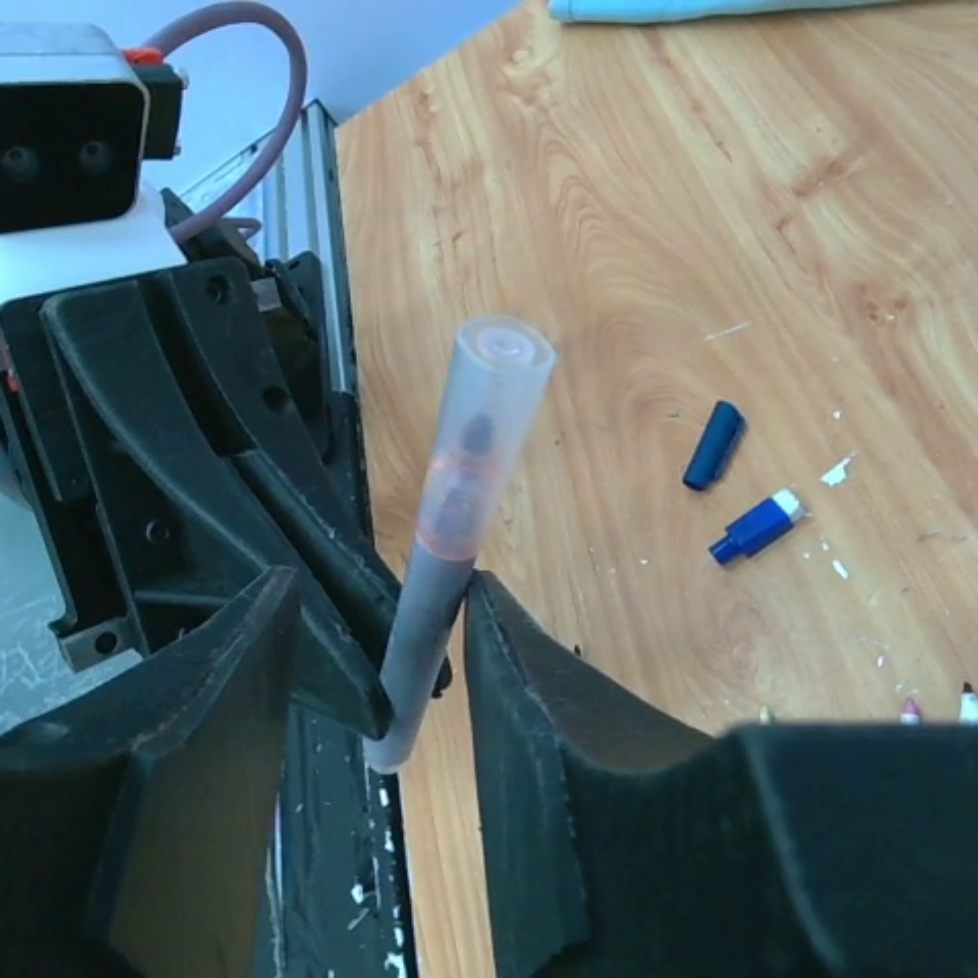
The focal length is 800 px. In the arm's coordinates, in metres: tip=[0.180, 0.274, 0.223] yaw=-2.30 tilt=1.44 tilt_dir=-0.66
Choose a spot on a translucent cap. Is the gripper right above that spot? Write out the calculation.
Translucent cap: at (504, 361)
Going straight down, the gripper lands at: (671, 785)
Offset right in the picture ≈ 0.044 m (as if seen from straight overhead; perspective puts the point's pixel left of the landing spot)
Offset up in the picture ≈ 0.006 m
Picture right, in the arm's axes = (cos(yaw), sin(yaw)) = (cos(-2.30), sin(-2.30)) = (-0.666, -0.746)
Picture up, in the arm's axes = (-sin(yaw), cos(yaw)) = (0.746, -0.666)
Move = offset right · picture right + offset up · picture up = 0.044 · (-0.666, -0.746) + 0.006 · (0.746, -0.666) = (-0.025, -0.037) m
Target = tip + move = (0.180, 0.274) + (-0.025, -0.037) = (0.155, 0.237) m
Distance to move = √((-0.025)² + (-0.037)²) = 0.045 m
Lined up (within 0.02 m)? 0.045 ≥ 0.02, so no
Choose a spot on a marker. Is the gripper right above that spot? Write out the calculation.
Marker: at (970, 703)
Going straight down, the gripper lands at: (671, 785)
Offset right in the picture ≈ 0.104 m
Offset up in the picture ≈ 0.014 m
Picture right, in the arm's axes = (cos(yaw), sin(yaw)) = (cos(-2.30), sin(-2.30)) = (-0.666, -0.746)
Picture up, in the arm's axes = (-sin(yaw), cos(yaw)) = (0.746, -0.666)
Move = offset right · picture right + offset up · picture up = 0.104 · (-0.666, -0.746) + 0.014 · (0.746, -0.666) = (-0.059, -0.087) m
Target = tip + move = (0.180, 0.274) + (-0.059, -0.087) = (0.121, 0.187) m
Distance to move = √((-0.059)² + (-0.087)²) = 0.105 m
Lined up (within 0.02 m)? 0.105 ≥ 0.02, so no
